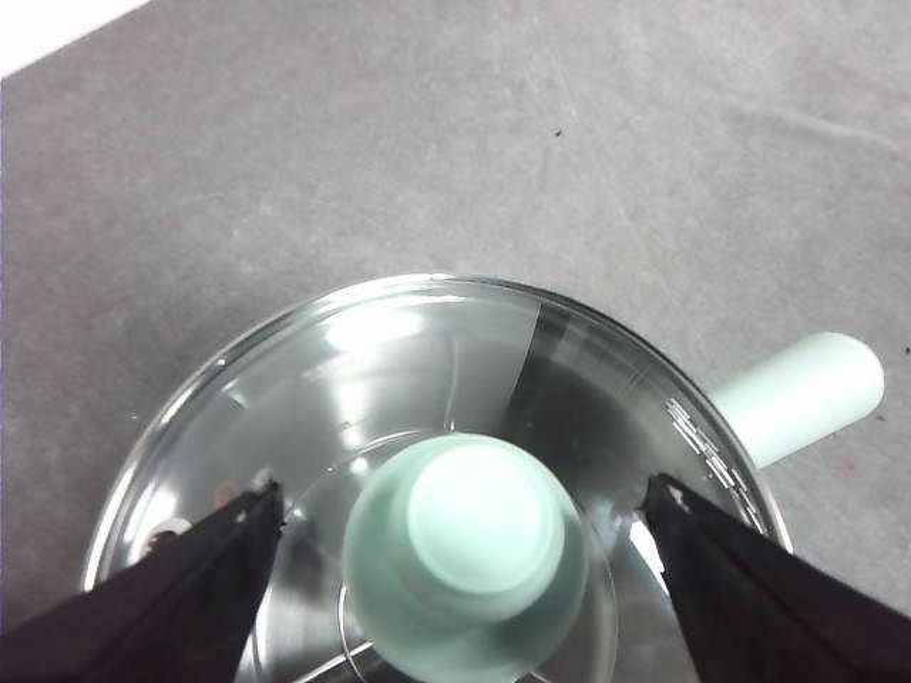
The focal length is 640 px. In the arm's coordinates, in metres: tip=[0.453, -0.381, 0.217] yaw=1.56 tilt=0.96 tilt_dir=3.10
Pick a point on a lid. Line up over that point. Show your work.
Lid: pixel (380, 366)
Spot straight below the gripper: (471, 497)
Error right in the picture ≈ -0.024 m
Error up in the picture ≈ 0.055 m
Picture right, in the arm's axes = (cos(yaw), sin(yaw)) = (cos(1.56), sin(1.56)) = (0.011, 1.000)
Picture up, in the arm's axes = (-sin(yaw), cos(yaw)) = (-1.000, 0.011)
Move = error right × picture right + error up × picture up = -0.024 × (0.011, 1.000) + 0.055 × (-1.000, 0.011) = (-0.055, -0.023) m
New position = tip + move = (0.453, -0.381) + (-0.055, -0.023) = (0.398, -0.404) m
Length of the move = √((-0.055)² + (-0.023)²) = 0.060 m
Lined up already (within 0.02 m)? 0.060 ≥ 0.02, so no
